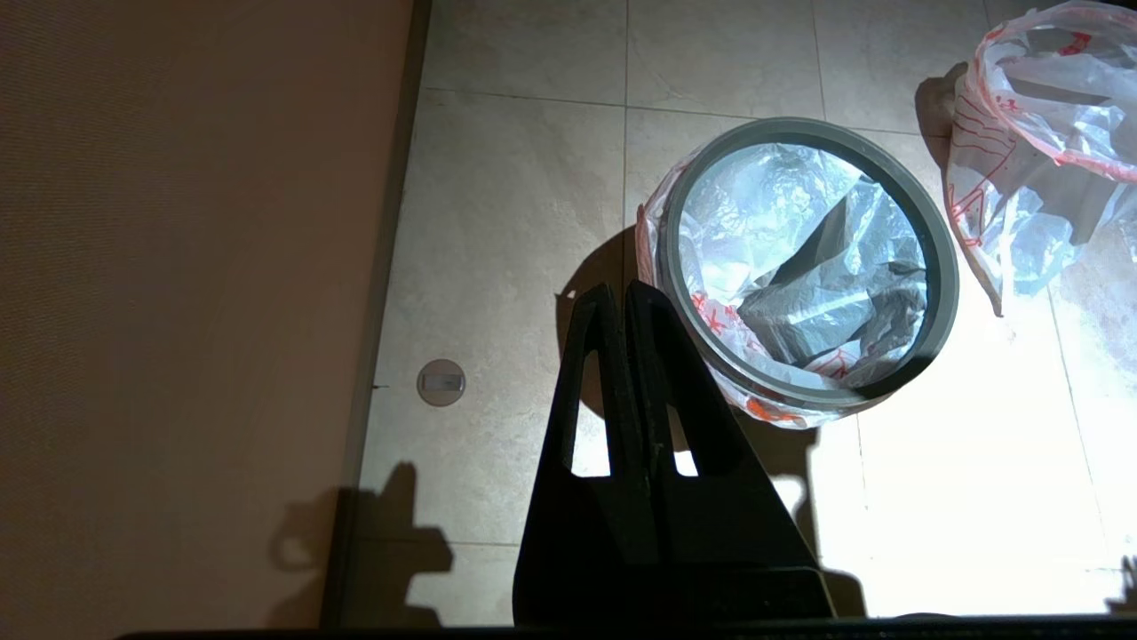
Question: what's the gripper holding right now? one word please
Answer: nothing

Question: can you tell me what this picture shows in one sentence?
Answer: a black gripper points down at a round grey-rimmed bin lined with a plastic bag on a tiled floor, with another plastic bag to the right and a brown panel on the left.

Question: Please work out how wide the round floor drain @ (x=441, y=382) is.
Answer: 2.3 in

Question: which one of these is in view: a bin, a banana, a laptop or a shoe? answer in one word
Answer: bin

